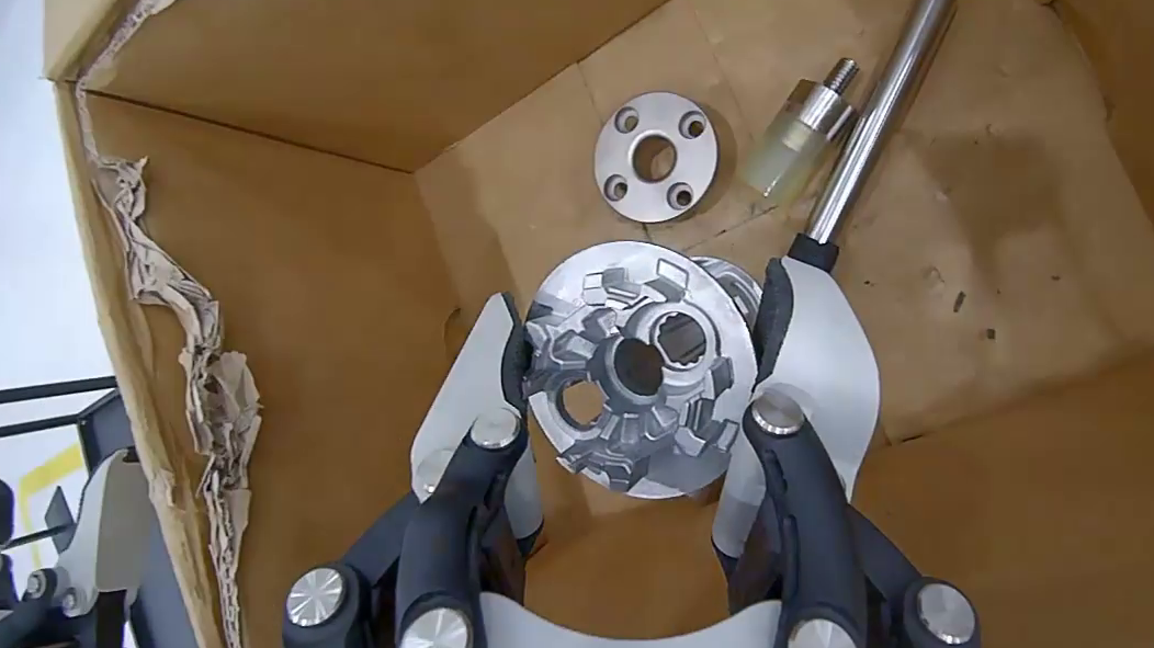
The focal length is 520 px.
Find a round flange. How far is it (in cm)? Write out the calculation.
Pixel: (659, 128)
Edge pixels: (656, 91), (656, 222)
Size in the image = 222 − 91 = 131 px
Physical size ≈ 5.8 cm
Depth = focal length × physical size ÷ size in the image = 520 × 5.8 ÷ 131 = 23.0 cm
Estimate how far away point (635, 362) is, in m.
0.119
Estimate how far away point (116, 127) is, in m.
0.165
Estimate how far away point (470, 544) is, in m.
0.071
